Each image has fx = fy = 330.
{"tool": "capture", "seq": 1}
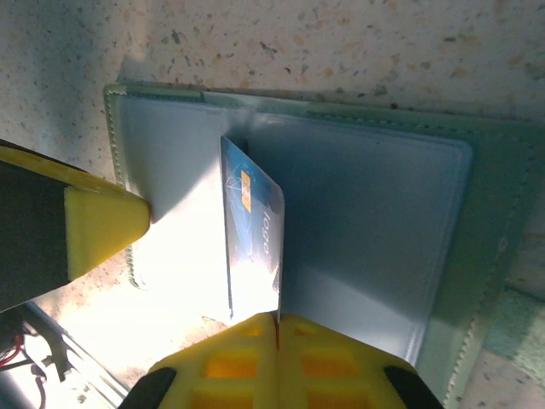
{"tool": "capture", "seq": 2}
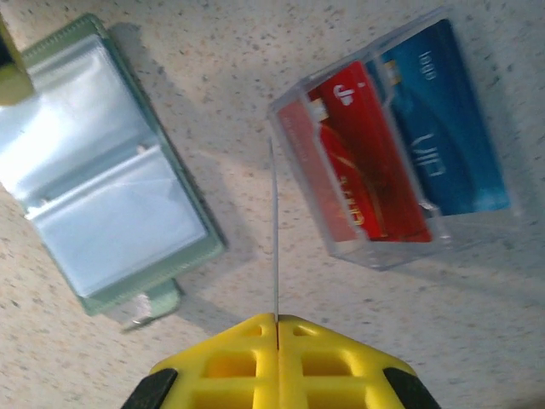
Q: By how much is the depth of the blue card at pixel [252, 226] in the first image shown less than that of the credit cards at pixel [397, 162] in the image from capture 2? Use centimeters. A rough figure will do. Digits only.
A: 5
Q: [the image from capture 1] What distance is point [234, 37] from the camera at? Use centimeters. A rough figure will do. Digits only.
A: 11
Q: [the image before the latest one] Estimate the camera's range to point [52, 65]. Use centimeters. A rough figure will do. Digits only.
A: 17
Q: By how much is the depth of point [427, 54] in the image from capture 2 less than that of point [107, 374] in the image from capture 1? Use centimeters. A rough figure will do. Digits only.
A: 14
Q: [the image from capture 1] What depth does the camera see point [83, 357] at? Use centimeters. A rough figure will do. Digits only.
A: 30
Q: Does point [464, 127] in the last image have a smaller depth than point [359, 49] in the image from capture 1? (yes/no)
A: no
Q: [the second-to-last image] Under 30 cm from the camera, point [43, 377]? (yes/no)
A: no
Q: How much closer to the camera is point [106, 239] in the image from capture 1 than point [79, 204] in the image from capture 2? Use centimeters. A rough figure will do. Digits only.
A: 8
